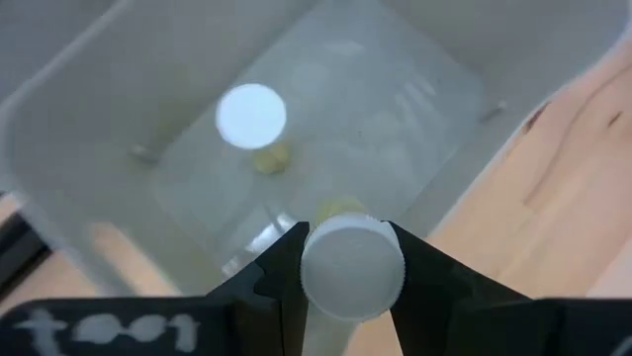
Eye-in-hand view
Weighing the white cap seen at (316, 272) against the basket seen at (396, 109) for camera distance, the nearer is the white cap.
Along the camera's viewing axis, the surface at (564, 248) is 6.8in out.
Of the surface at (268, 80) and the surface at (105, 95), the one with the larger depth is the surface at (268, 80).
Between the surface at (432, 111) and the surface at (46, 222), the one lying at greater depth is the surface at (432, 111).
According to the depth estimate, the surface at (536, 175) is 7.1in from the camera.
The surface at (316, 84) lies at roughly 7.4in from the camera.
